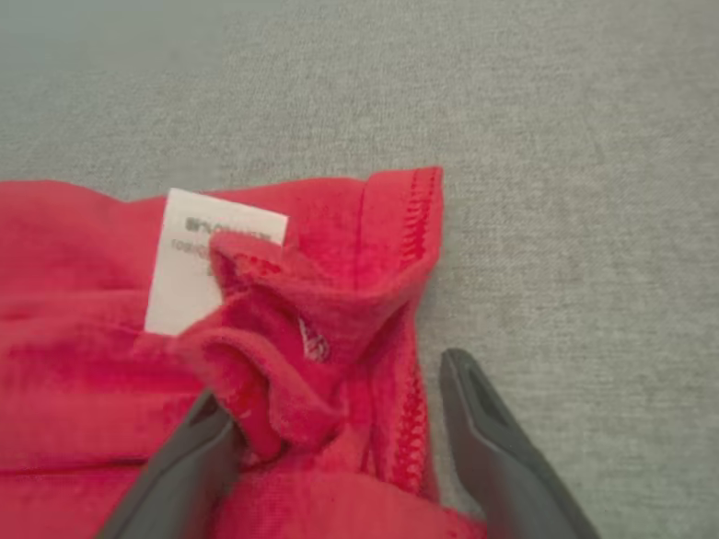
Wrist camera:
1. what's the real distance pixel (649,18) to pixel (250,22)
roughly 174 millimetres
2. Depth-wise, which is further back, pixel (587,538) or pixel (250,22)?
pixel (250,22)
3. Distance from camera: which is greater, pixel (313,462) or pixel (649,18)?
pixel (649,18)
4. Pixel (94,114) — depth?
roughly 196 millimetres
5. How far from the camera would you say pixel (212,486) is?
roughly 76 millimetres
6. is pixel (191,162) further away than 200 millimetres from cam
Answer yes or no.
no
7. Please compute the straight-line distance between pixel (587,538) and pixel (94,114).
roughly 226 millimetres
